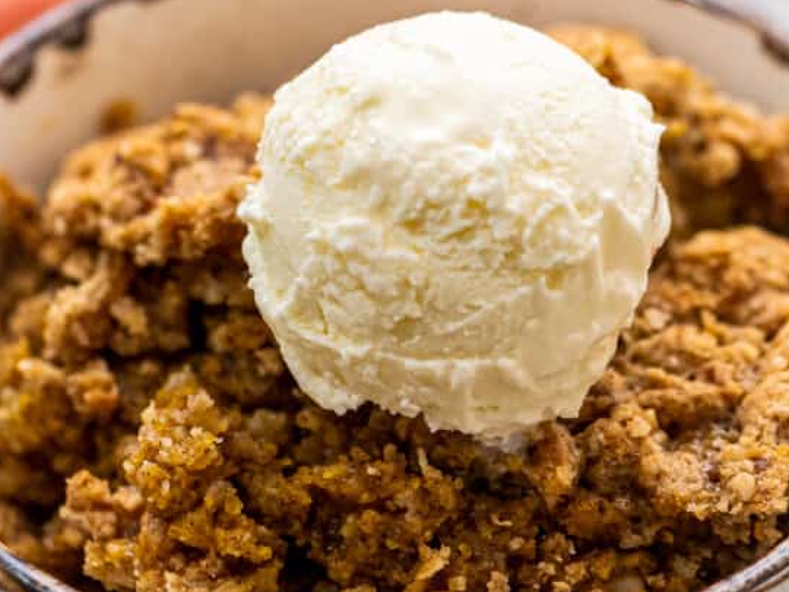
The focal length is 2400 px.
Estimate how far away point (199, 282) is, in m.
0.313
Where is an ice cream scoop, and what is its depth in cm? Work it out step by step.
Position in the image: (453, 222)
Opposite edges: (330, 410), (570, 50)
Apparent size = sqrt((570 - 330)^2 + (410 - 50)^2) = 433 px
Real size ≈ 5.2 cm
Depth = focal length * real size / apparent size = 2400 * 5.2 / 433 = 28.8 cm
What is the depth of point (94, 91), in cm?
35.9
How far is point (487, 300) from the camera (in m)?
0.286
